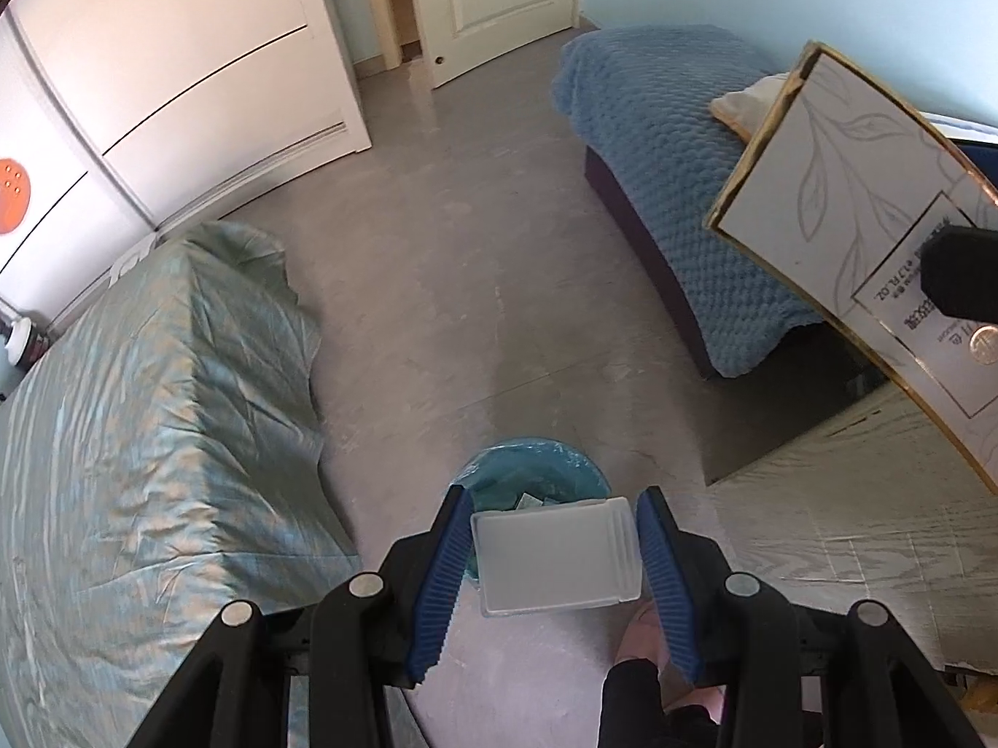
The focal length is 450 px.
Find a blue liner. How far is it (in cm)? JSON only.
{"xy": [532, 470], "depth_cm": 72.2}
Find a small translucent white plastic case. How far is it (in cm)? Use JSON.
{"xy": [555, 561], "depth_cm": 11.5}
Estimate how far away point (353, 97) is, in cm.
100.6
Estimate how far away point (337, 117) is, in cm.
105.0
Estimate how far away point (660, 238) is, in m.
0.791
